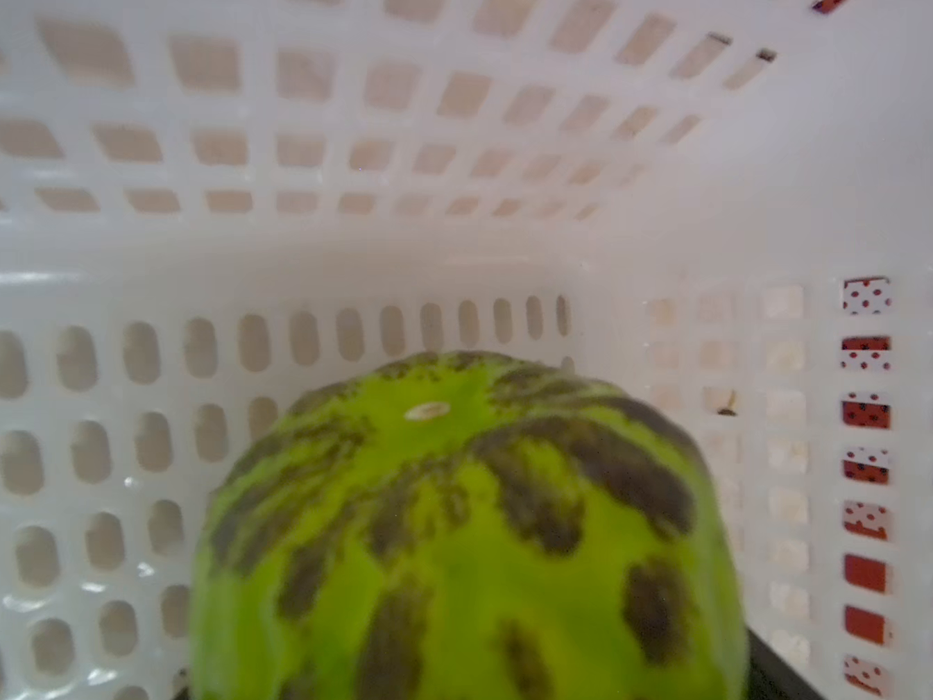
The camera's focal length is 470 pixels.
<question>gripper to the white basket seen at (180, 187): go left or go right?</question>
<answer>The white basket seen at (180, 187)? left.</answer>
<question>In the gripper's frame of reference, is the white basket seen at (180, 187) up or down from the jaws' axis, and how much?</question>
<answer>It's 0.079 m up in the gripper's frame.</answer>
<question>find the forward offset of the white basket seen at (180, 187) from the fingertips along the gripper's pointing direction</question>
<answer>It's 0.016 m.</answer>
